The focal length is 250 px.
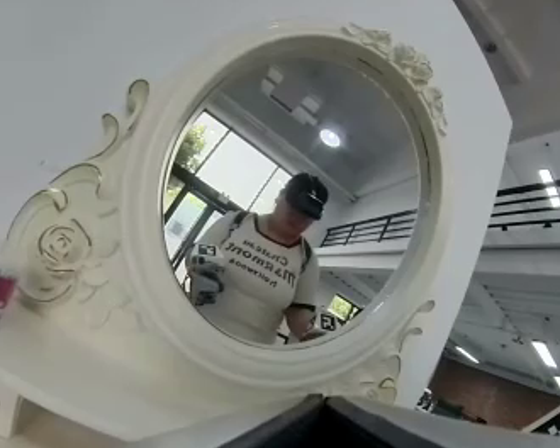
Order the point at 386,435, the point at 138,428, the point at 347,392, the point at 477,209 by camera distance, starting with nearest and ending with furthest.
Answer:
the point at 386,435
the point at 138,428
the point at 347,392
the point at 477,209

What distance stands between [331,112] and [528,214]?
3763 millimetres

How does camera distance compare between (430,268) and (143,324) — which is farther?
(430,268)

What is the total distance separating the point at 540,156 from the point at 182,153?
533.6 cm

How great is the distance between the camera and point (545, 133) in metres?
2.681

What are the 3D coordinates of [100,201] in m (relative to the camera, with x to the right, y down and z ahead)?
(-0.219, -0.034, 0.294)

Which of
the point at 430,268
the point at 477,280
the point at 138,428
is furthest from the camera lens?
the point at 477,280

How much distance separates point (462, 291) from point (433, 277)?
0.203m

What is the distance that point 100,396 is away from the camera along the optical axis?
0.253 metres

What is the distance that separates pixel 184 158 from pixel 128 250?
0.147 meters

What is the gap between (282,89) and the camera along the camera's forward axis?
0.451 metres

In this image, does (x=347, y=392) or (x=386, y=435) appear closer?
(x=386, y=435)

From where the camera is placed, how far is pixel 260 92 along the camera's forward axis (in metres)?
0.432

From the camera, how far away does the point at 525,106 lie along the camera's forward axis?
2961 millimetres

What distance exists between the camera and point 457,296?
1.690 feet

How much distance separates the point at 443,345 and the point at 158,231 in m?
0.637

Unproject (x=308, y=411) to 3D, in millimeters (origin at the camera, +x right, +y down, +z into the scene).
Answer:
(9, 72, 81)

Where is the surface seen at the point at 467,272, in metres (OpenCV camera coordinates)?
(0.480, 0.110, 0.538)

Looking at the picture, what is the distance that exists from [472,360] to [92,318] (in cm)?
624.4

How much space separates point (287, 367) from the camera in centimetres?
32.3

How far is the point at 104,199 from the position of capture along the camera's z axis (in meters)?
0.295

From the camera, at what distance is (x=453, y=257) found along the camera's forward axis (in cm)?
50.7

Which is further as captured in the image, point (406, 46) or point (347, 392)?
point (406, 46)
